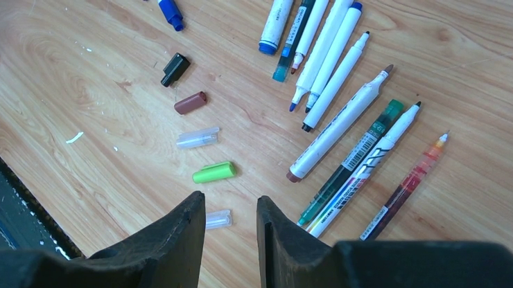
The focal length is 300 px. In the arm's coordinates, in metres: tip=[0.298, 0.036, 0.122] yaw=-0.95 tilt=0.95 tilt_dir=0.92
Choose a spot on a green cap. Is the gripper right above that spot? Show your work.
Green cap: pixel (219, 171)
Spot straight below the gripper: (286, 187)
Offset right in the image: about -0.058 m
Offset up in the image: about 0.014 m
Image right, in the arm's axes = (cos(yaw), sin(yaw)) = (cos(-0.95), sin(-0.95)) = (0.582, -0.813)
Image up, in the arm's axes = (-sin(yaw), cos(yaw)) = (0.813, 0.582)
Move = offset right * image right + offset up * image up = -0.058 * (0.582, -0.813) + 0.014 * (0.813, 0.582) = (-0.022, 0.055) m
Target = tip + move = (0.298, 0.036) + (-0.022, 0.055) = (0.276, 0.091) m
Distance to move = sqrt((-0.022)^2 + 0.055^2) = 0.059 m
Lined up (within 0.02 m)? 0.059 >= 0.02, so no
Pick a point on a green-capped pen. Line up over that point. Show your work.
Green-capped pen: pixel (382, 124)
Spot straight below the gripper: (286, 187)
Offset right in the image: about 0.074 m
Offset up in the image: about 0.047 m
Image right, in the arm's axes = (cos(yaw), sin(yaw)) = (cos(-0.95), sin(-0.95)) = (0.582, -0.813)
Image up, in the arm's axes = (-sin(yaw), cos(yaw)) = (0.813, 0.582)
Move = offset right * image right + offset up * image up = 0.074 * (0.582, -0.813) + 0.047 * (0.813, 0.582) = (0.081, -0.033) m
Target = tip + move = (0.298, 0.036) + (0.081, -0.033) = (0.379, 0.003) m
Distance to move = sqrt(0.081^2 + (-0.033)^2) = 0.087 m
Already lined up (within 0.02 m)? 0.087 >= 0.02, so no
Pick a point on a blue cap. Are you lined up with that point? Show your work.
Blue cap: pixel (265, 48)
Spot straight below the gripper: (286, 187)
Offset right in the image: about -0.012 m
Offset up in the image: about 0.114 m
Image right, in the arm's axes = (cos(yaw), sin(yaw)) = (cos(-0.95), sin(-0.95)) = (0.582, -0.813)
Image up, in the arm's axes = (-sin(yaw), cos(yaw)) = (0.813, 0.582)
Move = offset right * image right + offset up * image up = -0.012 * (0.582, -0.813) + 0.114 * (0.813, 0.582) = (0.086, 0.076) m
Target = tip + move = (0.298, 0.036) + (0.086, 0.076) = (0.384, 0.112) m
Distance to move = sqrt(0.086^2 + 0.076^2) = 0.115 m
Lined up (within 0.02 m)? 0.115 >= 0.02, so no
